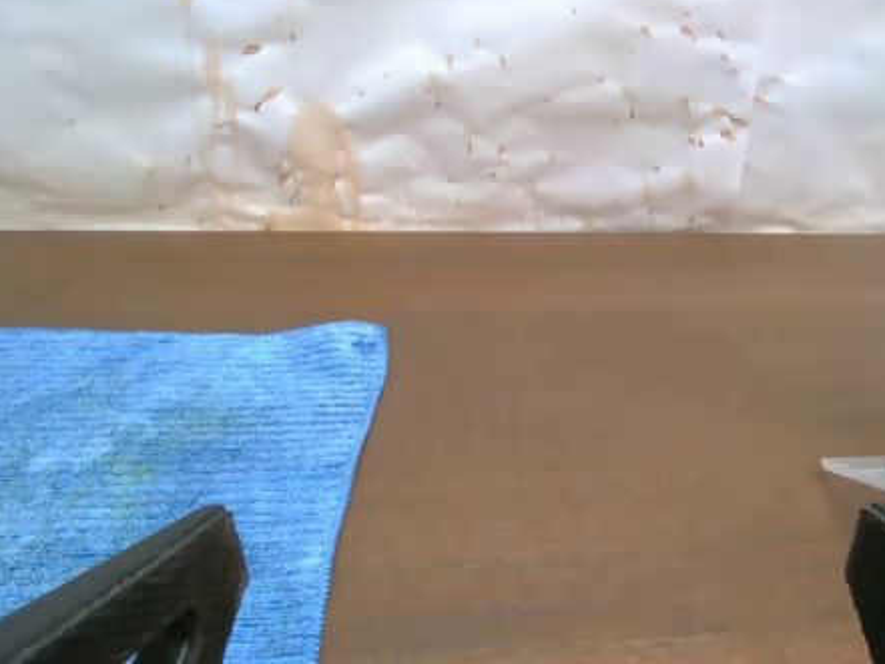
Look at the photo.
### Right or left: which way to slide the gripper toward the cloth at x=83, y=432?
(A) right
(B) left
(B) left

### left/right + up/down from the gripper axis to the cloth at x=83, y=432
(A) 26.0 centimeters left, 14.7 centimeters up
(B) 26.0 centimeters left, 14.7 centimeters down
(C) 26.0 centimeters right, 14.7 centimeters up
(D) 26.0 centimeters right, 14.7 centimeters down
(B) 26.0 centimeters left, 14.7 centimeters down

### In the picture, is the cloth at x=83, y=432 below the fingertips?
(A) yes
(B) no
(B) no

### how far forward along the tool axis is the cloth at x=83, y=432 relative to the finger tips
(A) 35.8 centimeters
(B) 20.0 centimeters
(B) 20.0 centimeters

